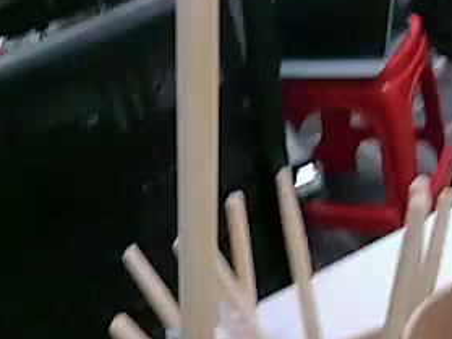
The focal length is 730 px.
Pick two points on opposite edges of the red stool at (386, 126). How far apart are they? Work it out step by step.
Physical span ~ 27.1 cm
Edge pixels: (319, 142), (441, 114)
Apparent span = sqrt((441 - 319)**2 + (142 - 114)**2) = 125 px
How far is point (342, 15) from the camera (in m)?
1.384
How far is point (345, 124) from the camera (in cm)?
160.3
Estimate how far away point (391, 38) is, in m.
1.371
